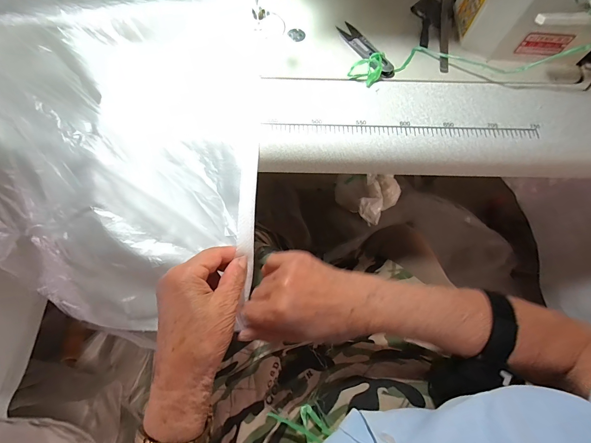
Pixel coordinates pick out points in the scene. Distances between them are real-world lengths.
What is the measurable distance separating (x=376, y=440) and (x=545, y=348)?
0.541 feet

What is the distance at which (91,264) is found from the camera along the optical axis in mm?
282

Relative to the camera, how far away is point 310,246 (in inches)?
34.25

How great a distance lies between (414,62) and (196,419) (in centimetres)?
42.8

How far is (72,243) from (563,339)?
0.428m

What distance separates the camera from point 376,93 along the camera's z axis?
1.180 feet

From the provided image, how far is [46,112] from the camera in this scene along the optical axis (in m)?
0.251

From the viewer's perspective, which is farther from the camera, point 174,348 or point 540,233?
point 540,233

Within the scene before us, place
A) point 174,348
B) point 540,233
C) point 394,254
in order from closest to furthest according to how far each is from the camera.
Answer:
point 174,348 < point 394,254 < point 540,233

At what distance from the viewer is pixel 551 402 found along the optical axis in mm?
217

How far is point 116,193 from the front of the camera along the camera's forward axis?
292 mm

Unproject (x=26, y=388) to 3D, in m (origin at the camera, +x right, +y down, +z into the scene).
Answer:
(-0.584, 0.362, 0.661)

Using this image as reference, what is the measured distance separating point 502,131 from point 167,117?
1.212 feet

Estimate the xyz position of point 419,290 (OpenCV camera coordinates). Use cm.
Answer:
(11.5, 6.4, 28.4)

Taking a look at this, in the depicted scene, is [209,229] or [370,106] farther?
[370,106]

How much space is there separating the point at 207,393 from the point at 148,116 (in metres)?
0.266

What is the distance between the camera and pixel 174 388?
0.211m

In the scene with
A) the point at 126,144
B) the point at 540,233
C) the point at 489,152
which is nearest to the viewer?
the point at 126,144

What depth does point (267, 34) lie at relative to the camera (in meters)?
0.383

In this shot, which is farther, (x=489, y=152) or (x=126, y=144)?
(x=489, y=152)

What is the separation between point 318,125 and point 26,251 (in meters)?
0.318

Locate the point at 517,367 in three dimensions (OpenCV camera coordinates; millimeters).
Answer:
(192, 126, 264)

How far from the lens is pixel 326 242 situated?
0.923 meters
